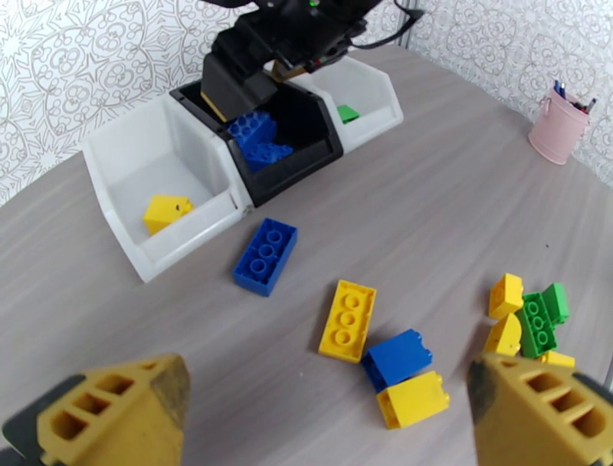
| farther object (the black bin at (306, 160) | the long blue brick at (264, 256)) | the black bin |
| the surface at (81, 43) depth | 28.6 centimeters |
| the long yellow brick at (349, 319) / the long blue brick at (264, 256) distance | 9.0 centimeters |
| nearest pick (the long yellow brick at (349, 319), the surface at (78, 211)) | the long yellow brick at (349, 319) |
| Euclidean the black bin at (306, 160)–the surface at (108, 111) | 34.3 centimeters |
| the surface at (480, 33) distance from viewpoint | 58.3 centimeters |
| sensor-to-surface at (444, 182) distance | 37.8 centimeters |
